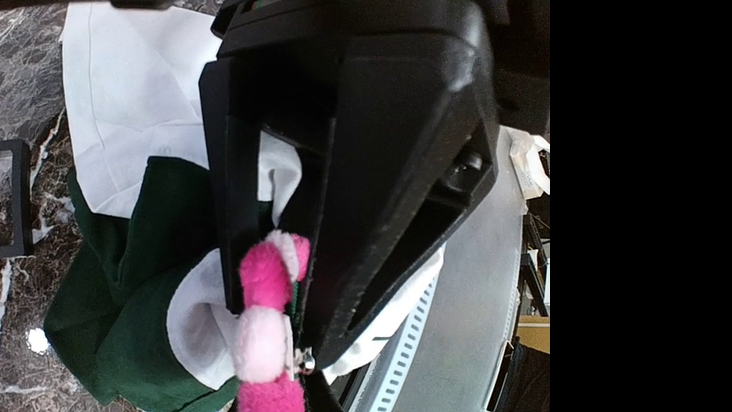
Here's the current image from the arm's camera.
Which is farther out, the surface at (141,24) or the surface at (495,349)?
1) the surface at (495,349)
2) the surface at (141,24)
1
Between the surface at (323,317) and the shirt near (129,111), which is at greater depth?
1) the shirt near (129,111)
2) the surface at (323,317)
1
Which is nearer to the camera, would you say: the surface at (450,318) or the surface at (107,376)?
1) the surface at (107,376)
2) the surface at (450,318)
1
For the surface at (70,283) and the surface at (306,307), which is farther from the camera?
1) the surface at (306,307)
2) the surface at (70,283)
2
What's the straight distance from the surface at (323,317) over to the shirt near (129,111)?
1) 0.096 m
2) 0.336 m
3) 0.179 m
3
